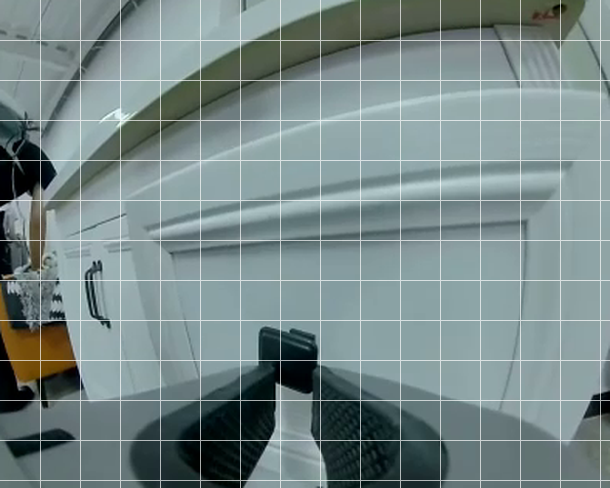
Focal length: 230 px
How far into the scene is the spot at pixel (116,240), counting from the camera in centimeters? 28.4
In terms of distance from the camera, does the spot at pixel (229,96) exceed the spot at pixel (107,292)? No.
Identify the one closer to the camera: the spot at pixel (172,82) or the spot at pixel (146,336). spot at pixel (172,82)
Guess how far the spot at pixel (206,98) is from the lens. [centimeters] 19.9
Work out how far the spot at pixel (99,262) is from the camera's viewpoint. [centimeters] 32.3
